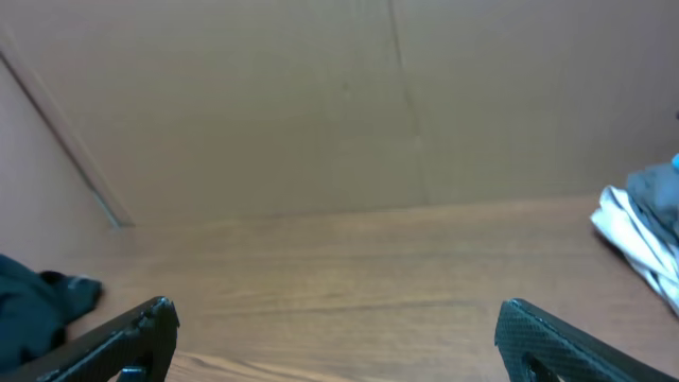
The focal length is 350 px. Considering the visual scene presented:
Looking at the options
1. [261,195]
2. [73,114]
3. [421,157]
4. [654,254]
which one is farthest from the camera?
[73,114]

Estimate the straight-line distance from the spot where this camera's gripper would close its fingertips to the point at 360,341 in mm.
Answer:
318

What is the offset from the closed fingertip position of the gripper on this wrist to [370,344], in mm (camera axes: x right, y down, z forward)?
(38, 134, 279)

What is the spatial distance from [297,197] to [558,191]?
480 mm

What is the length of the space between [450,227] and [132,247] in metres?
0.74

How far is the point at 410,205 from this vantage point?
2.157 feet

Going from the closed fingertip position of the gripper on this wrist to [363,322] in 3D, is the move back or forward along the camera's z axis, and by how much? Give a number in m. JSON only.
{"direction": "forward", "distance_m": 0.315}

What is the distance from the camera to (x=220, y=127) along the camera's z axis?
28.08 inches

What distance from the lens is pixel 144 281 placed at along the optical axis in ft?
2.12

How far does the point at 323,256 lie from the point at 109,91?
0.62 metres

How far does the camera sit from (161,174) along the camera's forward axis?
2.738 feet

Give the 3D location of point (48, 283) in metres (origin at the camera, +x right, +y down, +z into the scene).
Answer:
(-0.566, 0.185, 0.669)

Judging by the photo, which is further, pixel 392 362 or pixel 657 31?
pixel 657 31

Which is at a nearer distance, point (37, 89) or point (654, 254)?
point (654, 254)

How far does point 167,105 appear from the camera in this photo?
0.73 meters

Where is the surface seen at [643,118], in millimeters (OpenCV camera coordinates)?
(431, -100, 478)

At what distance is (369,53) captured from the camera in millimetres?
555

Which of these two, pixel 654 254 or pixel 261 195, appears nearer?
pixel 654 254

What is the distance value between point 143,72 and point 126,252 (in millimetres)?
414

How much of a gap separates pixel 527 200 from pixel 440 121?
0.20 meters

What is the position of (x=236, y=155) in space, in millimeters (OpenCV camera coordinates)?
(-215, -73, 735)

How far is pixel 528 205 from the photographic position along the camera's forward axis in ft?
1.83

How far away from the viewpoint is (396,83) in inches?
22.17

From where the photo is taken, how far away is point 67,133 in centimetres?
87.5

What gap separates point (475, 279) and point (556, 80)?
0.31 m

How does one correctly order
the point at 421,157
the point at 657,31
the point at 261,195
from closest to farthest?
the point at 657,31, the point at 421,157, the point at 261,195

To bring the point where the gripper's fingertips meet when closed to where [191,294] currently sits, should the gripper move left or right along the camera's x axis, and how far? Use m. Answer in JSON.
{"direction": "left", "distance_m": 0.238}
